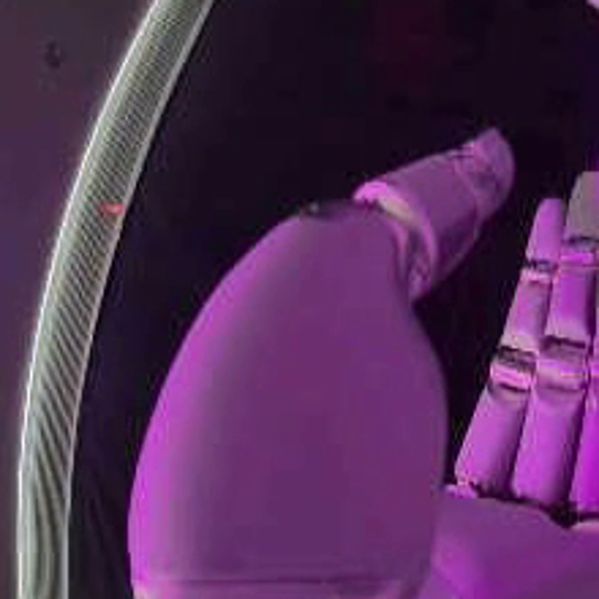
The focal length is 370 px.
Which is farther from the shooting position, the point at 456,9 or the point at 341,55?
the point at 341,55

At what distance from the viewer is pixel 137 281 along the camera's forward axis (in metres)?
1.133

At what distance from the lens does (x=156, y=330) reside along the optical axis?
103.2cm

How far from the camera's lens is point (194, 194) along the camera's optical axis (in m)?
1.037

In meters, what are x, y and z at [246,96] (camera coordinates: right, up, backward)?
(-0.170, 0.446, -1.004)

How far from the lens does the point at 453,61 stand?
631 mm

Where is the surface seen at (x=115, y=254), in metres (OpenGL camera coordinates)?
(-0.641, 0.113, -1.245)

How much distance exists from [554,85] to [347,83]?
0.460 meters

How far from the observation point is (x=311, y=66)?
87.6 centimetres

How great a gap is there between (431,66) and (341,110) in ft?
0.704

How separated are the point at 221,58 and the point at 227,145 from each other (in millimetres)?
325

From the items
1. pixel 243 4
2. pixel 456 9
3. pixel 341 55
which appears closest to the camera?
pixel 456 9

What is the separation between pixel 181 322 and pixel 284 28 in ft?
2.309

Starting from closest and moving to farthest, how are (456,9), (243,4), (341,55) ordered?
(456,9), (341,55), (243,4)

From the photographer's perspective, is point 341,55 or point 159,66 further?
point 159,66

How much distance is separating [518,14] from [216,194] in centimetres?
79.4

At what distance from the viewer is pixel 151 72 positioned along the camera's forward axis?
1.228m

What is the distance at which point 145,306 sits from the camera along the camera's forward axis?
1.084 meters

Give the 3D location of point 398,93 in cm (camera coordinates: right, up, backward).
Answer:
(18.9, 34.4, -70.2)

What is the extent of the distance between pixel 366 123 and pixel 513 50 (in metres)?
0.324

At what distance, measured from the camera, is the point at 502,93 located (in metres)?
0.547

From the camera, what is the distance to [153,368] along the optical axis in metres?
1.018
